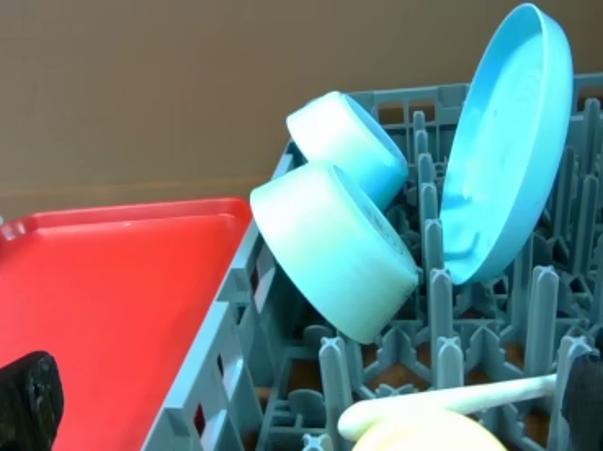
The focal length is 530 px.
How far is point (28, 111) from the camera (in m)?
0.657
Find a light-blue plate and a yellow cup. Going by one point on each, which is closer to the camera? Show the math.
Light-blue plate: at (520, 178), depth ≈ 27.9 cm
Yellow cup: at (428, 445), depth ≈ 16.7 cm
Depths: 16.7 < 27.9
Answer: yellow cup
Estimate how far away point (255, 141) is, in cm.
63.1
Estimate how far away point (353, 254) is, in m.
0.280
